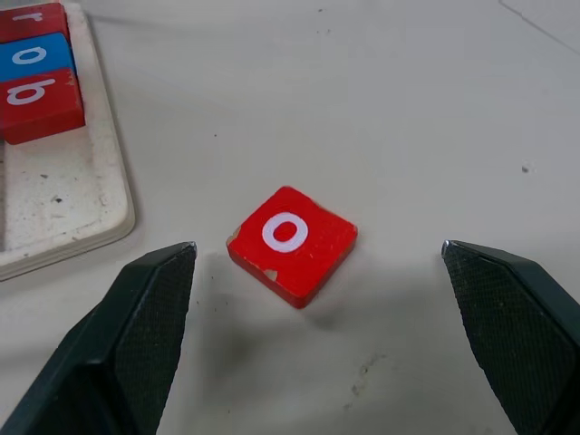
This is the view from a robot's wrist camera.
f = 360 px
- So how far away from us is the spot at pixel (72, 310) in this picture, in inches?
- ~4.1 in
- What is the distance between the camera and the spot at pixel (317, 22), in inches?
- ~8.0 in
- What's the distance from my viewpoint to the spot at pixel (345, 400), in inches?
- ~3.6 in
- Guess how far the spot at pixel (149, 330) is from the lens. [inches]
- ~2.7 in
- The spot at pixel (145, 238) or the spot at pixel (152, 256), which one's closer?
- The spot at pixel (152, 256)
